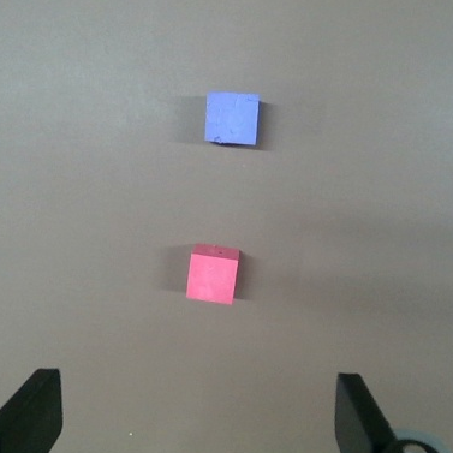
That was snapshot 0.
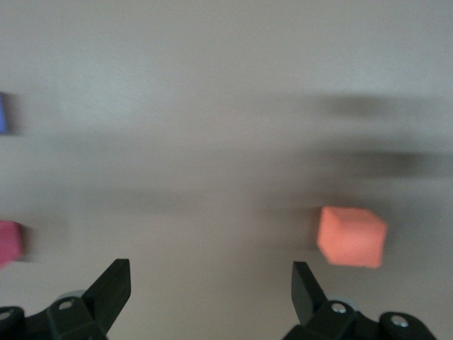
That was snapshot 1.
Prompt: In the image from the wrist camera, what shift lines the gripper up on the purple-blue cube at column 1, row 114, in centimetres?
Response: 32.1 centimeters to the left, 12.7 centimeters up

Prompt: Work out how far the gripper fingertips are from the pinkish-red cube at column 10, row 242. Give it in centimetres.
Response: 42.1 centimeters

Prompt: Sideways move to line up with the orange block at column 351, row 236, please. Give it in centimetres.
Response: 16.4 centimeters to the right

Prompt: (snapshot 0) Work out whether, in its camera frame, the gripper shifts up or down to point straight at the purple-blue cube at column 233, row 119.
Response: up

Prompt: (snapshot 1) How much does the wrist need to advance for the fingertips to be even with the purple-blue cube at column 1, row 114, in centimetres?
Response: 24.3 centimeters

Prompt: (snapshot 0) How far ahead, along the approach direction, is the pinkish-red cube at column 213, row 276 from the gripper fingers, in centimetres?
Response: 42.3 centimeters

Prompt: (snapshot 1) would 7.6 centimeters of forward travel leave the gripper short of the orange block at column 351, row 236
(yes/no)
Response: yes

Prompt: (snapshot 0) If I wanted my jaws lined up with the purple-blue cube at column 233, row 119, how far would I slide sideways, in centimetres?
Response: 1.6 centimeters to the right

